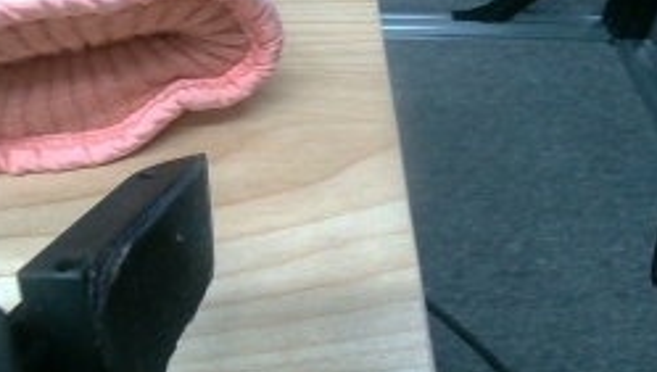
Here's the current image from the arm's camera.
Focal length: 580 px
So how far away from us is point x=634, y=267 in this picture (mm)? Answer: About 838 mm
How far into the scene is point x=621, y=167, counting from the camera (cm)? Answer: About 96.6 cm
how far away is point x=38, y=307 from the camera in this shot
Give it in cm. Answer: About 6.5 cm
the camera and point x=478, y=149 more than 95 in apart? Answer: Nope
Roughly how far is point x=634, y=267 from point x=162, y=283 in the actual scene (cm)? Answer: About 90.8 cm
